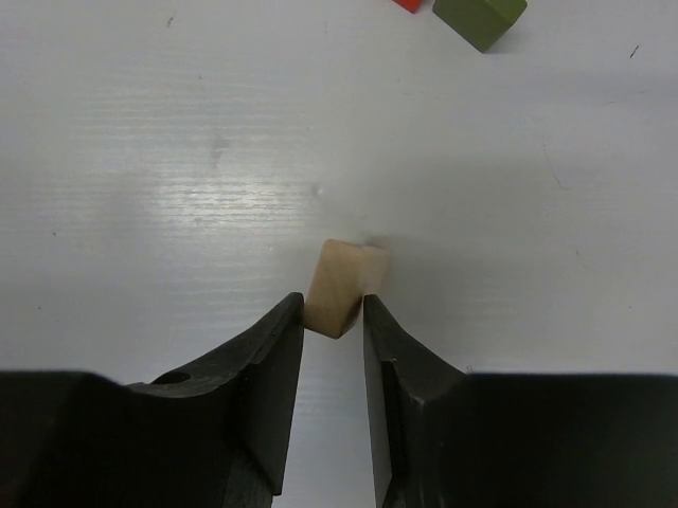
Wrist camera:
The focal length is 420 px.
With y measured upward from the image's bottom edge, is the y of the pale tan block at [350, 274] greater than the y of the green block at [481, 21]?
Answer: no
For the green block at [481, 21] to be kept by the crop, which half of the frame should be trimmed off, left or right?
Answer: left
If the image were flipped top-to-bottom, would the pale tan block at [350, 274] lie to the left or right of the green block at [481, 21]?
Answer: left
